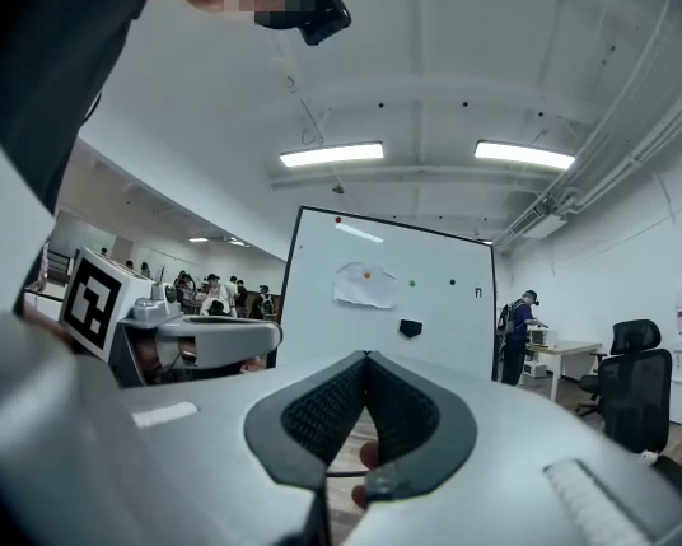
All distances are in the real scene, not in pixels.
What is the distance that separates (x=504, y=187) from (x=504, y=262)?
94.97 inches

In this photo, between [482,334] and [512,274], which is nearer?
[482,334]

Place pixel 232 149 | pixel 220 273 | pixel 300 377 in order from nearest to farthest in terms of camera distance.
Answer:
pixel 300 377 → pixel 232 149 → pixel 220 273

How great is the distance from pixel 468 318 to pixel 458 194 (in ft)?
9.562

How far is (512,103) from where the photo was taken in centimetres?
118.3

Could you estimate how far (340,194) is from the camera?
349.5 cm

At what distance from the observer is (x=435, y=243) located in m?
0.985

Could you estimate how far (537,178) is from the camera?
1.934m

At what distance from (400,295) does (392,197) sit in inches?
118.32

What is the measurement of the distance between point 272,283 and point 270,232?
1388mm

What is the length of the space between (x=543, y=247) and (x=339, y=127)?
4.508 meters

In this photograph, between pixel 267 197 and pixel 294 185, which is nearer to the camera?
pixel 294 185

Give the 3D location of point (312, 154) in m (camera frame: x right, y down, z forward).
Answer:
(-0.344, -1.292, 1.906)

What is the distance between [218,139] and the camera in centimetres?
231.6

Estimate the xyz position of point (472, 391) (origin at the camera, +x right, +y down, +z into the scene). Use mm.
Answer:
(49, 48, 58)

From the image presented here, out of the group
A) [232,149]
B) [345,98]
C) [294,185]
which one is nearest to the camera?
[345,98]

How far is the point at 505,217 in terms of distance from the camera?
3034mm

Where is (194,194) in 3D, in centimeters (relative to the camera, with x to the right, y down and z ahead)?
(-208.7, -105.1, 227.6)

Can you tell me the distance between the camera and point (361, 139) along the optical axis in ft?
7.843

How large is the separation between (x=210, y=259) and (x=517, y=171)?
7017mm

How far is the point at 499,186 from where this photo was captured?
231.2cm

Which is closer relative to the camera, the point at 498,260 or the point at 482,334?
the point at 482,334

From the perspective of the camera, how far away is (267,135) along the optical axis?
2240 mm
